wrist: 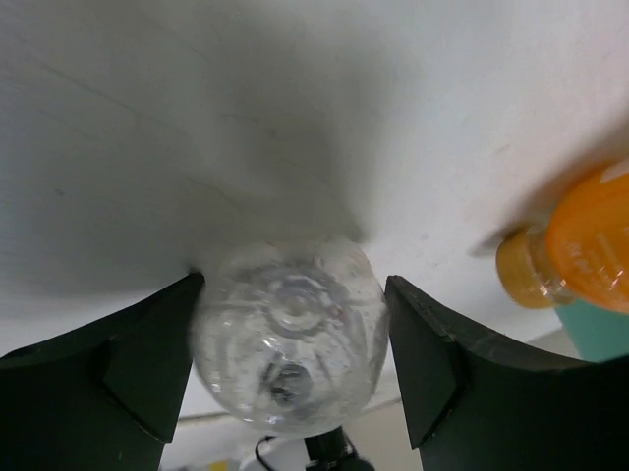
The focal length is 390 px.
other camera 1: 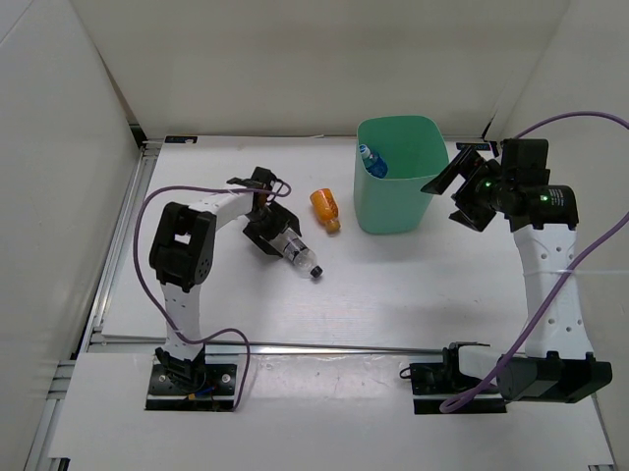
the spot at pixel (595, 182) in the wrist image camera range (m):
0.150
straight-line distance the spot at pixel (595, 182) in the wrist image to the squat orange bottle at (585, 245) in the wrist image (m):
0.026
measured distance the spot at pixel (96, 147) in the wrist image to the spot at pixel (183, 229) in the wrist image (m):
0.039
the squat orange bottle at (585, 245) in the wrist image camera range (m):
0.147
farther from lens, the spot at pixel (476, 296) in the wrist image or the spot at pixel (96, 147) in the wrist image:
spot at pixel (476, 296) in the wrist image
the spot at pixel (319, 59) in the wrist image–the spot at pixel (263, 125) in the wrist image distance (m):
0.020
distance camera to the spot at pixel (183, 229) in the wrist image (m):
0.119
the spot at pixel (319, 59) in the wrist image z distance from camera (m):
0.082
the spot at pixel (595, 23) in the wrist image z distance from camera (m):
0.095
